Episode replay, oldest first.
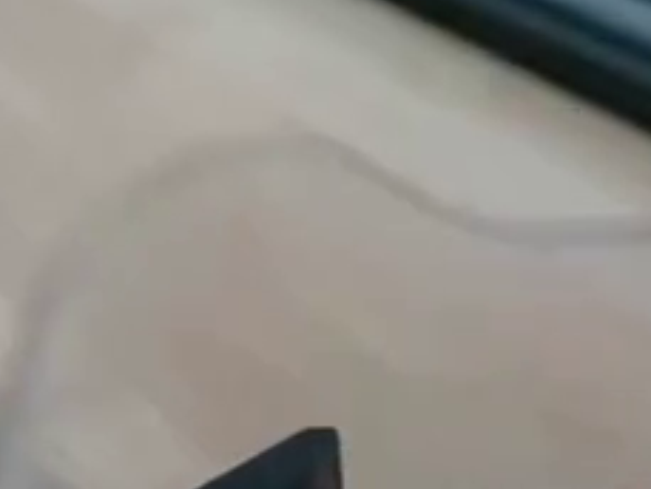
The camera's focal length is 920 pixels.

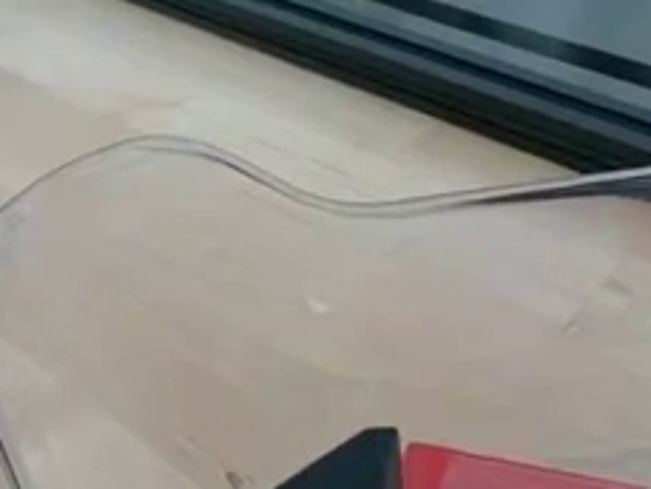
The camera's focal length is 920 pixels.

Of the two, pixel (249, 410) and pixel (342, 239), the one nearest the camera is pixel (249, 410).
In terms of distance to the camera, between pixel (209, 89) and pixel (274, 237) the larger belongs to pixel (209, 89).
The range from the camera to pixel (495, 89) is 0.320 m.
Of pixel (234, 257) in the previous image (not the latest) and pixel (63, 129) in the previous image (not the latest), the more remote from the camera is pixel (63, 129) in the previous image (not the latest).
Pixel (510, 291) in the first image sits 0.238 m from the camera.
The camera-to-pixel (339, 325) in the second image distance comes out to 0.277 m.
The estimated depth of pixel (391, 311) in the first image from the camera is 0.240 m.
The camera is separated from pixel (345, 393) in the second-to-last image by 0.226 m.
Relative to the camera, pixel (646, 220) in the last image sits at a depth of 0.279 m.
